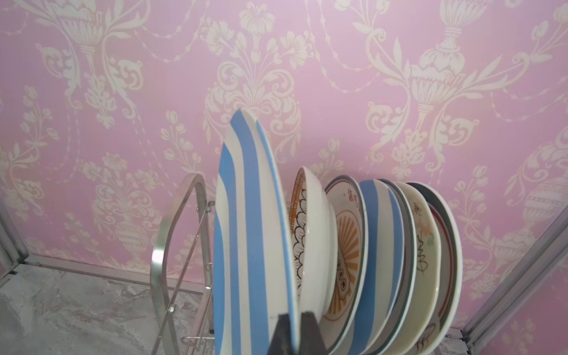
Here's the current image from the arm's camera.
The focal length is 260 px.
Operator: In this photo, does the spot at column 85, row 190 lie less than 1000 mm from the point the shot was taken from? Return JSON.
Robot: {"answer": true}
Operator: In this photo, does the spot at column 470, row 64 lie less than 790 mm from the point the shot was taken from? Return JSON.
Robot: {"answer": true}
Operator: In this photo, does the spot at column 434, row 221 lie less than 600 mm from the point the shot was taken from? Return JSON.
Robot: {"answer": true}
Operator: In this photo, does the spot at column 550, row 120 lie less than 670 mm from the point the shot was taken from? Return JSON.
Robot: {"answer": true}
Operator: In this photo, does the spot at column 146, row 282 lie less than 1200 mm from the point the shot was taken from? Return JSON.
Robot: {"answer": true}
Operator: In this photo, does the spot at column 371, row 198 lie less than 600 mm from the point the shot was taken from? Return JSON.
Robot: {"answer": true}
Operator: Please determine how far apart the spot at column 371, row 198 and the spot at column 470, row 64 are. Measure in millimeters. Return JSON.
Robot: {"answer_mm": 253}
